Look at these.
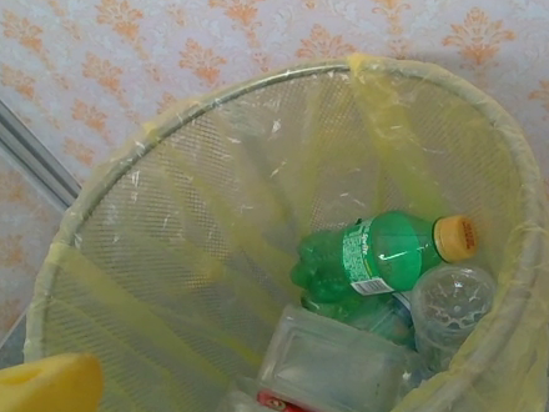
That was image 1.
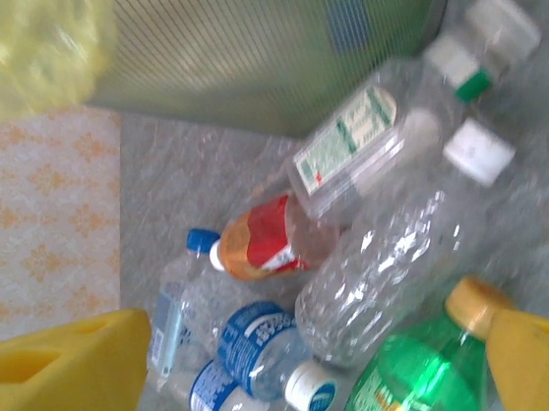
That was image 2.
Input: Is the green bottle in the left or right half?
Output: right
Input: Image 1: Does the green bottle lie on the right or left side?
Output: right
